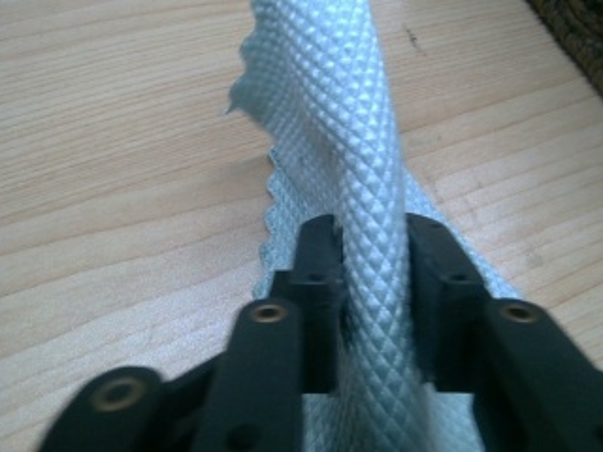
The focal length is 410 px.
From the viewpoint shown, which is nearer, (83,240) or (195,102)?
(83,240)

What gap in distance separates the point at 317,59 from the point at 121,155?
0.306 feet

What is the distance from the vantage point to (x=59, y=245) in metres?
0.139

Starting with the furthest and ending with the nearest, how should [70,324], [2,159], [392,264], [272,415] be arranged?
[2,159] > [70,324] > [392,264] > [272,415]

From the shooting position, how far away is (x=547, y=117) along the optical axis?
15.0 centimetres

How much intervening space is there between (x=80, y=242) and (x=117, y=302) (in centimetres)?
2.6

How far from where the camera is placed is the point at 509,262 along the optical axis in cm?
12.8

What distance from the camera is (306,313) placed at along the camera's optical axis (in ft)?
0.239

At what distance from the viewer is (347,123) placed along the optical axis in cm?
8.9

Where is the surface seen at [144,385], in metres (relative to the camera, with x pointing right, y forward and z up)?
(-0.022, 0.059, -0.022)

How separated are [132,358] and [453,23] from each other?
6.96 inches

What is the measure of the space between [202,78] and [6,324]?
10.8 centimetres

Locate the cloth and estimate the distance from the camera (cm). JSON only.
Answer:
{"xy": [334, 93], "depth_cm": 8.9}

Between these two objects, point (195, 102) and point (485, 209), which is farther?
point (195, 102)

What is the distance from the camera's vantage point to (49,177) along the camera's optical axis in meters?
0.149

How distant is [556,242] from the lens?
0.426 ft

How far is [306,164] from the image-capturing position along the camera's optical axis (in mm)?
122

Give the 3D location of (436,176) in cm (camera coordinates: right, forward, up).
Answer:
(4.8, 14.2, 1.8)
